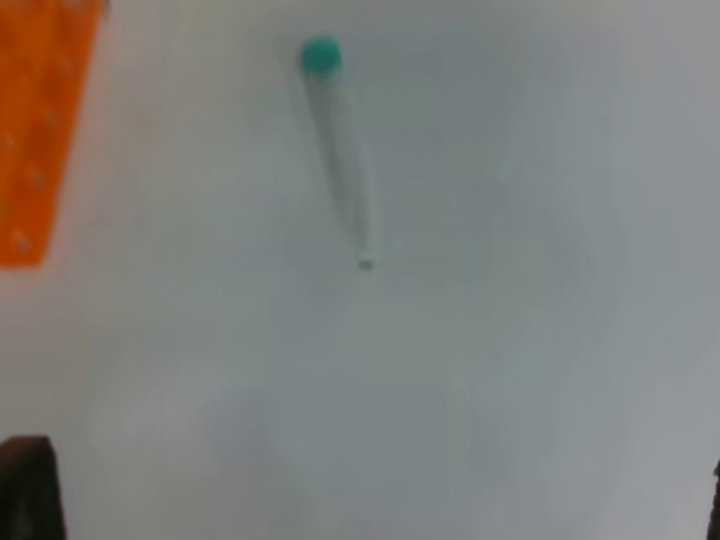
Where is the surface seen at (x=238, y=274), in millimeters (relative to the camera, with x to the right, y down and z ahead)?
(-57, 2, 400)

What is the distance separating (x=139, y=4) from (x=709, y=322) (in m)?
0.317

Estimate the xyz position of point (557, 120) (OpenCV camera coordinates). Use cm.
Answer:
(9.5, -7.2, 41.2)

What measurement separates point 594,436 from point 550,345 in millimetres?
43

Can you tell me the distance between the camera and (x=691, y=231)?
393mm

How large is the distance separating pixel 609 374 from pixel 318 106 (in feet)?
0.613

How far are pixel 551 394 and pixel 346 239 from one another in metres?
0.116

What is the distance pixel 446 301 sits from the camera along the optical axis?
15.38 inches

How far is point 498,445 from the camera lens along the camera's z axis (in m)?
0.372

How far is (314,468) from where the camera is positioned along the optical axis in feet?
1.228

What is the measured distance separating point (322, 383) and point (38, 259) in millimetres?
147

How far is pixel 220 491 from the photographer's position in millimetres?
374

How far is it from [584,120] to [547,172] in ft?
0.105

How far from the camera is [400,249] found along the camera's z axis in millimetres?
399

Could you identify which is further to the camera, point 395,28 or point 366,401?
point 395,28

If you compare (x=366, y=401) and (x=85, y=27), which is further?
(x=85, y=27)

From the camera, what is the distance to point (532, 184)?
40.4cm

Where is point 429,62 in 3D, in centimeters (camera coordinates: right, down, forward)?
(3.4, -10.3, 42.5)

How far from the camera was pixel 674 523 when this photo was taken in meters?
0.359

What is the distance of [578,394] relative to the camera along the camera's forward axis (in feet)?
1.233
